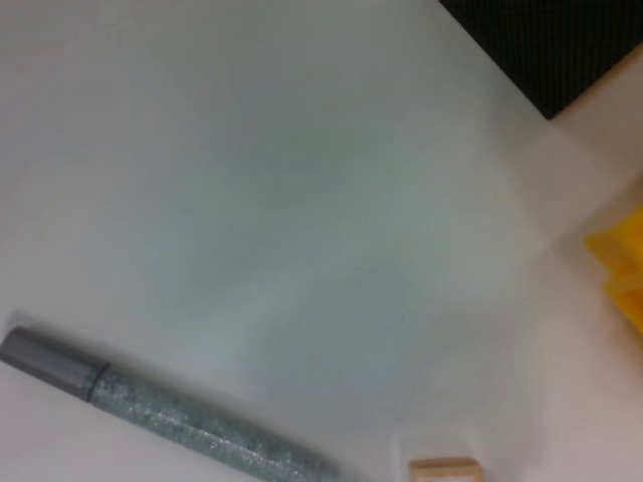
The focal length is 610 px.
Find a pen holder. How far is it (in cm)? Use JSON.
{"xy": [564, 40], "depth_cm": 17.8}
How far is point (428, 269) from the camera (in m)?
0.206
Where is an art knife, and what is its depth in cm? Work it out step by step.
Pixel: (182, 422)
Opposite edges: (166, 438), (186, 393)
Apparent span = √((186 − 166)² + (438 − 393)²) = 49 px
Physical span ≈ 1.5 cm
Distance = focal length × physical span ÷ apparent span = 610 × 1.5 ÷ 49 = 18.7 cm
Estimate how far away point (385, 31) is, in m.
0.215
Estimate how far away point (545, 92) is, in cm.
20.4
